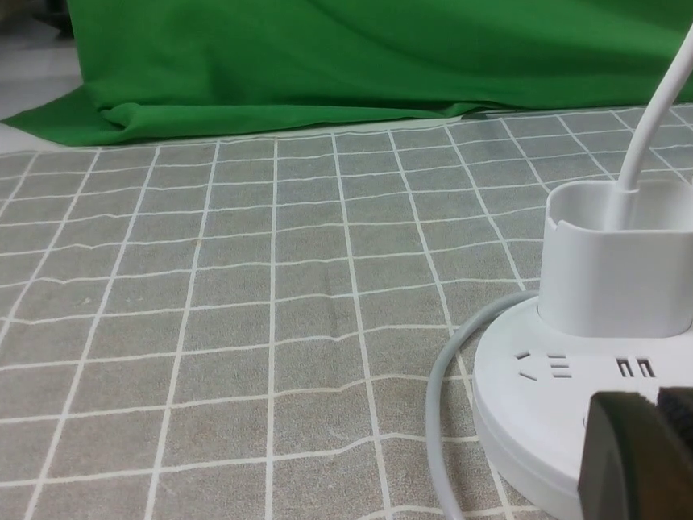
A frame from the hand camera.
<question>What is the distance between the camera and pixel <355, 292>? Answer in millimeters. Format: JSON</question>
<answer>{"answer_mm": 430}</answer>
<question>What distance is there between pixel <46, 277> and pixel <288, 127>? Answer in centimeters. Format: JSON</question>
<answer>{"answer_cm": 27.6}</answer>
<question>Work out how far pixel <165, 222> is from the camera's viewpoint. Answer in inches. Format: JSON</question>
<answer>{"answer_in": 20.8}</answer>
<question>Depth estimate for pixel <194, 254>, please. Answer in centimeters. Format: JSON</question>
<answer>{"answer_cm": 48.6}</answer>
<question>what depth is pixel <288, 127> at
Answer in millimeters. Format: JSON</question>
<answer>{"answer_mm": 670}</answer>
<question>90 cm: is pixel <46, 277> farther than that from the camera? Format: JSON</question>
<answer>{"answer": false}</answer>
